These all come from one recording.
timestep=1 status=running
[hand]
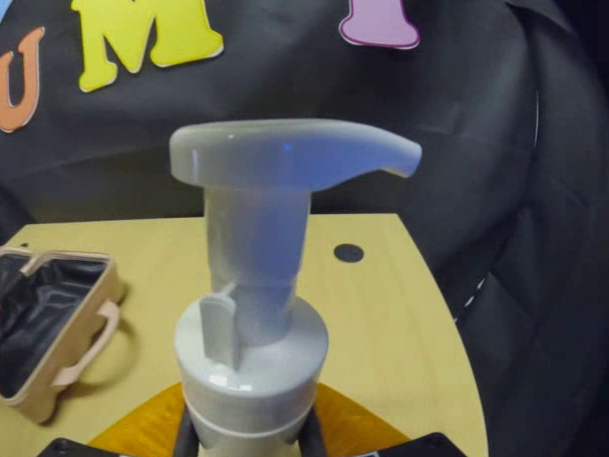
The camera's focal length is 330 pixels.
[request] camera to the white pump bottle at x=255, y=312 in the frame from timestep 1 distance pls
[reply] 79 mm.
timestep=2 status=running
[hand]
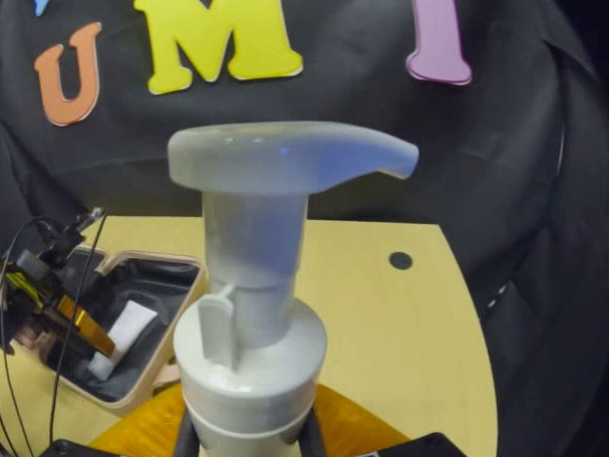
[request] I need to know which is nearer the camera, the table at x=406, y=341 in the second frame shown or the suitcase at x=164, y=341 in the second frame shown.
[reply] The suitcase.
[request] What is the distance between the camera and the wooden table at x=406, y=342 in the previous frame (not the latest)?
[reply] 434 mm.
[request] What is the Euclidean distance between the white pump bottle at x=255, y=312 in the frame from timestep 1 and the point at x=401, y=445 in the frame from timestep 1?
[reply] 65 mm.
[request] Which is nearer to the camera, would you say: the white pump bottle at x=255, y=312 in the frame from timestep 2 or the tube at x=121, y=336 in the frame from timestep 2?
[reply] The white pump bottle.
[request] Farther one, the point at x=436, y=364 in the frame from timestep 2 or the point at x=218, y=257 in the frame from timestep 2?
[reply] The point at x=436, y=364 in the frame from timestep 2.
